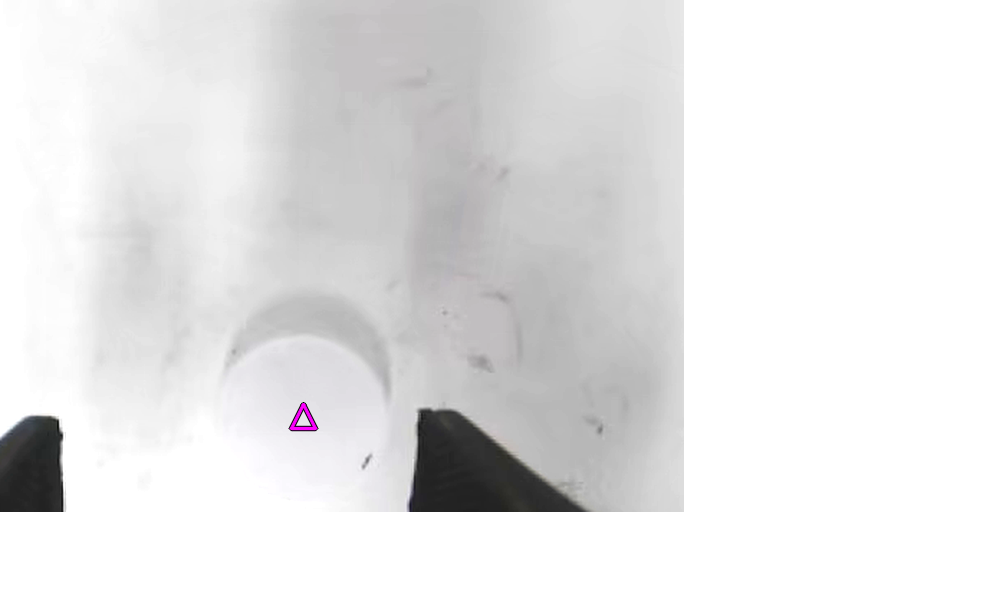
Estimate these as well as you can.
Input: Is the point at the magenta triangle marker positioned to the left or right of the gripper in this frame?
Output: right
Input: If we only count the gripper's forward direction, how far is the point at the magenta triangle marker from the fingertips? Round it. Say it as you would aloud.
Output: four centimetres
